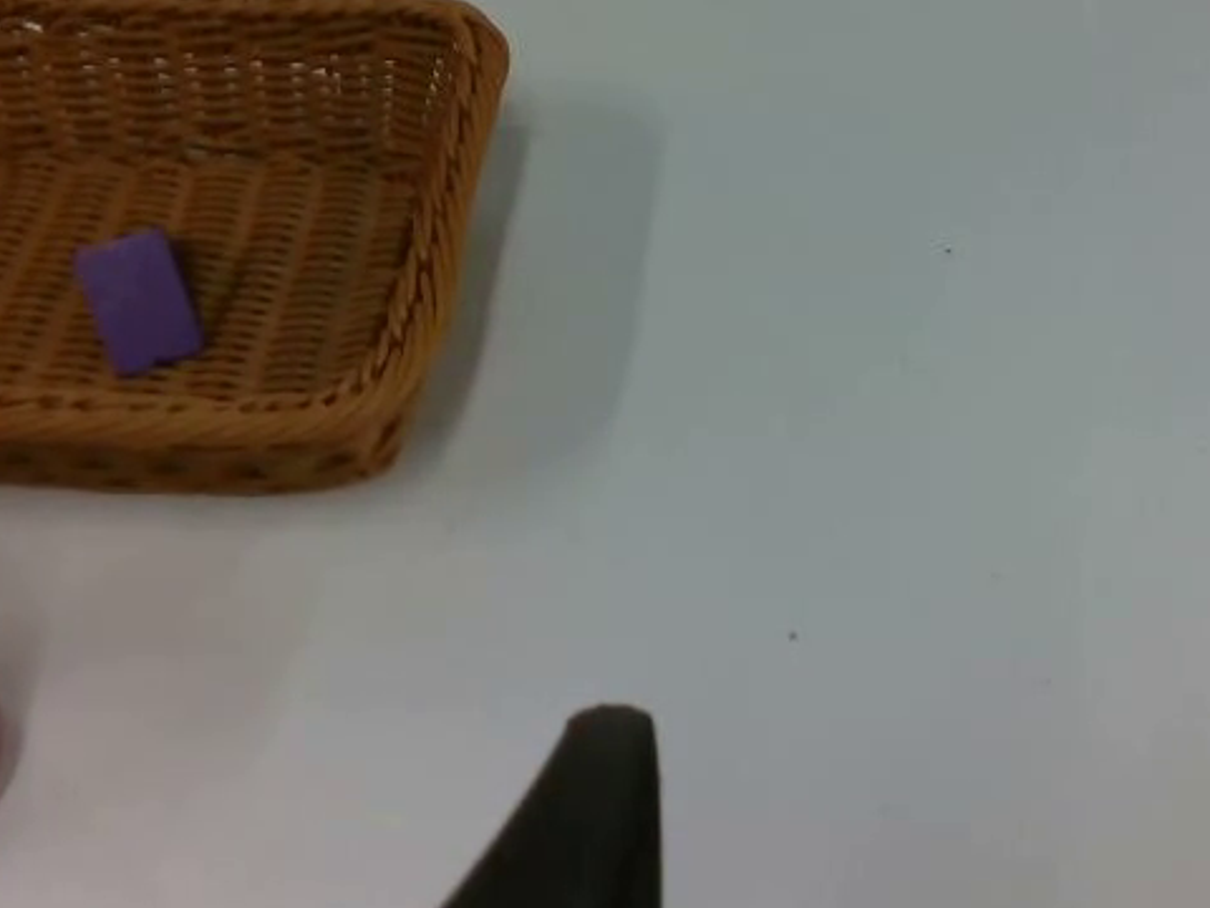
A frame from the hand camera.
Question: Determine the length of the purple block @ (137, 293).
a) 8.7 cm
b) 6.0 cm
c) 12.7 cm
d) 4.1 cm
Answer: d

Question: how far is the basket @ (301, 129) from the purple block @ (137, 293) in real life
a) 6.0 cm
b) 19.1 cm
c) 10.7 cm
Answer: c

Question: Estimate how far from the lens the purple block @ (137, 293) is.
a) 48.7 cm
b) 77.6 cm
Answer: a

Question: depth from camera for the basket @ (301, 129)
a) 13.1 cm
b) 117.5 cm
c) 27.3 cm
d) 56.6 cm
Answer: d

